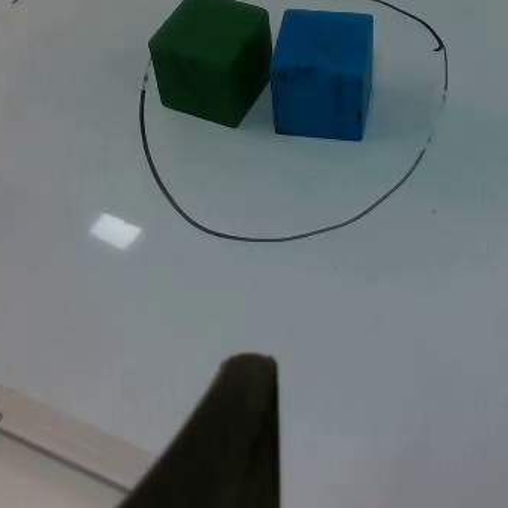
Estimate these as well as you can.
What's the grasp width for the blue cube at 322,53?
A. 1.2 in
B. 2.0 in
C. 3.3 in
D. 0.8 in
B.
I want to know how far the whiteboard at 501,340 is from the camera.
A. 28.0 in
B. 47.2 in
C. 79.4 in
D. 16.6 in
D.
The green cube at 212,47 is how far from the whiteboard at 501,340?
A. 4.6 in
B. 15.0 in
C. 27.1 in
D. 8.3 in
D.
